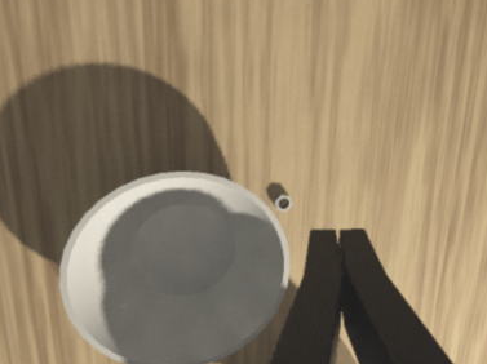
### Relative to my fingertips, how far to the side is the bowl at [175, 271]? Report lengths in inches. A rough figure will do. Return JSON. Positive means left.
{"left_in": 3}

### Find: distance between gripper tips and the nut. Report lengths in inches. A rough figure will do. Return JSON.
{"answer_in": 4}

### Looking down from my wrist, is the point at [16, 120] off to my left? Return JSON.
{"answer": true}

